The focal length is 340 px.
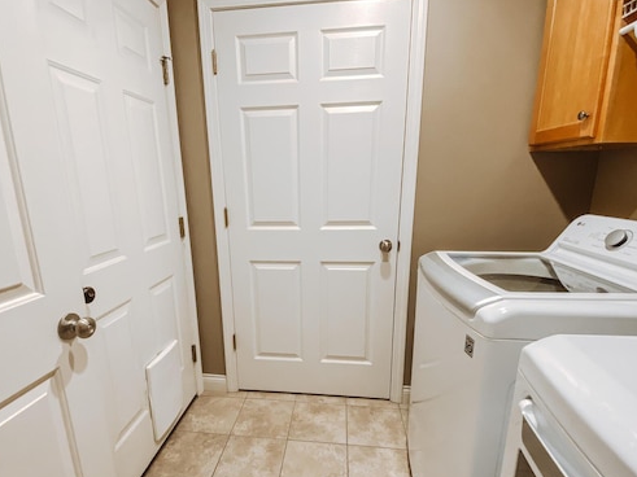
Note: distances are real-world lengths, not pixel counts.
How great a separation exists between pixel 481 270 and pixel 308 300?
911 mm

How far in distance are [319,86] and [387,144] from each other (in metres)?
0.44

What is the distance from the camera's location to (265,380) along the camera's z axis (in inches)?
78.6

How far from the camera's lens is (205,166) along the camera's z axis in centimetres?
182

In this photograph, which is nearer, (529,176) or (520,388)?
(520,388)

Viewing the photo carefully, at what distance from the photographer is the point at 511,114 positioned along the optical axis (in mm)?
1709

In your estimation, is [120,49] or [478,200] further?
[478,200]

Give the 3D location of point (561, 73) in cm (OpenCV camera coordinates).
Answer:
(94, -64, 145)

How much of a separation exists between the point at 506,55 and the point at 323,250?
1237mm

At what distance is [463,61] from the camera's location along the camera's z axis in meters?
1.69

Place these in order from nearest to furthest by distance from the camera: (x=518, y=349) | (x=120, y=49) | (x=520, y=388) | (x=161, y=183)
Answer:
(x=520, y=388)
(x=518, y=349)
(x=120, y=49)
(x=161, y=183)

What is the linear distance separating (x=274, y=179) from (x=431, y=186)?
808 millimetres

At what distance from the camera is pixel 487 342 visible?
2.69 feet

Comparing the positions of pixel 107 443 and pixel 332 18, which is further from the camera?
pixel 332 18

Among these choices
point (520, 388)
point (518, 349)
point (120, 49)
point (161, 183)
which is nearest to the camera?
point (520, 388)

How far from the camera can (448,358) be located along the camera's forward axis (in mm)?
1011

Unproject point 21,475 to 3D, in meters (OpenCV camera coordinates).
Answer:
(-0.64, 0.51, 0.64)

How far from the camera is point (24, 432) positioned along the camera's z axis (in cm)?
65

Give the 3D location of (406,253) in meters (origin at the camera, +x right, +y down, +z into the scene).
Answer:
(0.46, 0.09, 1.81)

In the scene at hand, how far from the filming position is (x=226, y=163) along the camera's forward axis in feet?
5.90

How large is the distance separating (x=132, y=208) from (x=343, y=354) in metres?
1.35

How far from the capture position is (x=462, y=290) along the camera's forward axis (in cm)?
96

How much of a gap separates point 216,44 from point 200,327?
1.54m
